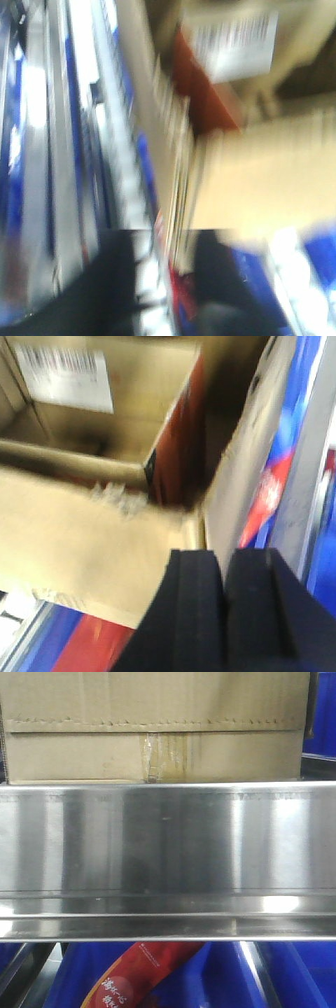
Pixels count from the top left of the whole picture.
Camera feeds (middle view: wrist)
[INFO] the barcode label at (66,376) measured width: 9.8 cm.
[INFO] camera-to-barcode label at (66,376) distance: 44.1 cm.
